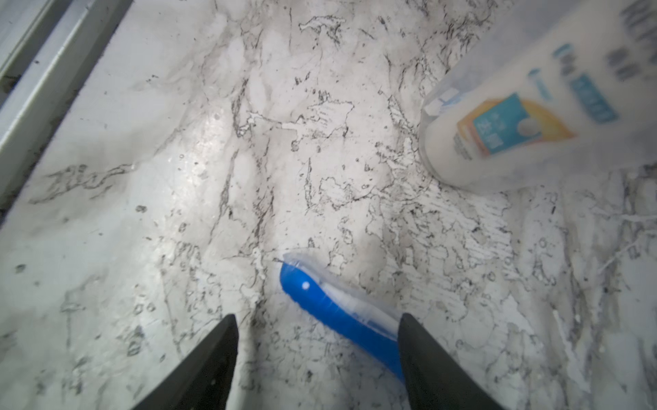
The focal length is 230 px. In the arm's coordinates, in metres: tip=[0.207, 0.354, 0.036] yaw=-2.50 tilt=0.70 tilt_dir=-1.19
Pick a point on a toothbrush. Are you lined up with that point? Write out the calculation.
Toothbrush: pixel (309, 295)
Going straight down, the gripper lands at: (316, 322)
Offset right in the image: about -0.004 m
Offset up in the image: about 0.012 m
Image right, in the arm's axes = (cos(yaw), sin(yaw)) = (cos(-2.50), sin(-2.50)) = (-0.801, -0.598)
Image up, in the arm's axes = (-sin(yaw), cos(yaw)) = (0.598, -0.801)
Move = offset right * image right + offset up * image up = -0.004 * (-0.801, -0.598) + 0.012 * (0.598, -0.801) = (0.010, -0.007) m
Goal = tip + move = (0.207, 0.354) + (0.010, -0.007) = (0.217, 0.347) m
Length of the move = sqrt(0.010^2 + (-0.007)^2) = 0.012 m
Lined up (within 0.02 m)? 0.012 < 0.02, so yes
